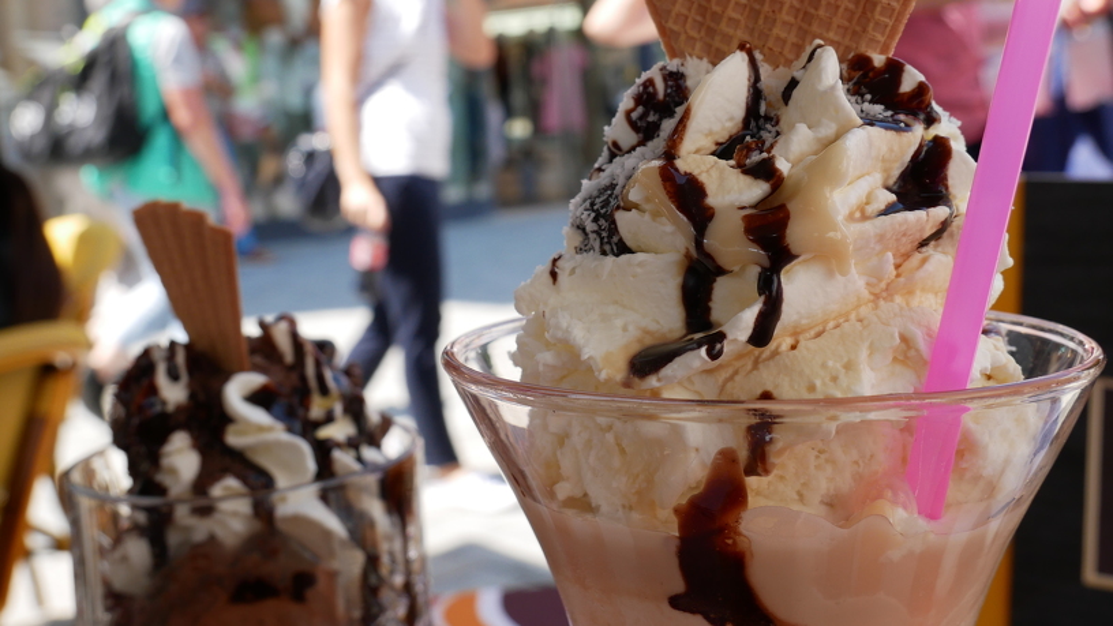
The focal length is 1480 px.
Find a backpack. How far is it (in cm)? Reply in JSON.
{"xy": [82, 109], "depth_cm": 460.7}
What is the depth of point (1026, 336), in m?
2.00
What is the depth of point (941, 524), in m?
1.84
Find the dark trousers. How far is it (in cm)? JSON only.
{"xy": [411, 304], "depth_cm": 424.0}
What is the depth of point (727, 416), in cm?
177.8
